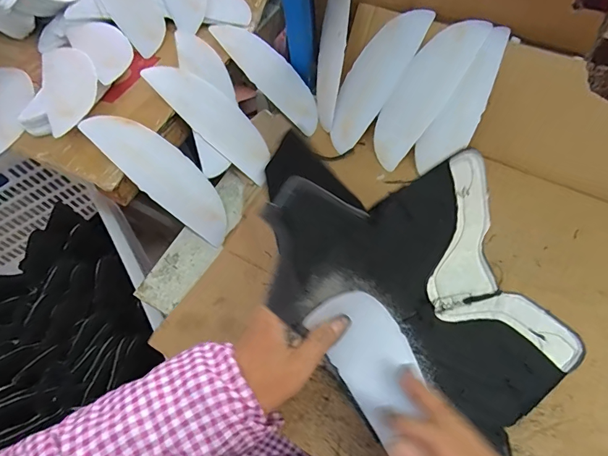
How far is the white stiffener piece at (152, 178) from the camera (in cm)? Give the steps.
Opposite edges: (80, 121), (224, 238)
Actual size ~ 21.7 cm
Apparent size = sqrt((224 - 80)**2 + (238 - 121)**2) = 186 px
Focal length ~ 410 px
Distance from the camera = focal length * actual size / apparent size = 410 * 21.7 / 186 = 47.8 cm
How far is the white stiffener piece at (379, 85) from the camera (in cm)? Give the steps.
Opposite edges: (421, 9), (335, 149)
Actual size ~ 21.0 cm
Apparent size = sqrt((421 - 335)**2 + (149 - 9)**2) = 164 px
Distance from the camera = focal length * actual size / apparent size = 410 * 21.0 / 164 = 52.5 cm
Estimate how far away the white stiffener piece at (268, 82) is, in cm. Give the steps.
Opposite edges: (212, 25), (315, 129)
Actual size ~ 20.5 cm
Apparent size = sqrt((315 - 212)**2 + (129 - 25)**2) = 146 px
Distance from the camera = focal length * actual size / apparent size = 410 * 20.5 / 146 = 57.6 cm
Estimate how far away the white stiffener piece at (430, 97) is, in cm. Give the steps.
Opposite edges: (474, 19), (382, 167)
Actual size ~ 21.2 cm
Apparent size = sqrt((474 - 382)**2 + (167 - 19)**2) = 174 px
Distance from the camera = focal length * actual size / apparent size = 410 * 21.2 / 174 = 50.0 cm
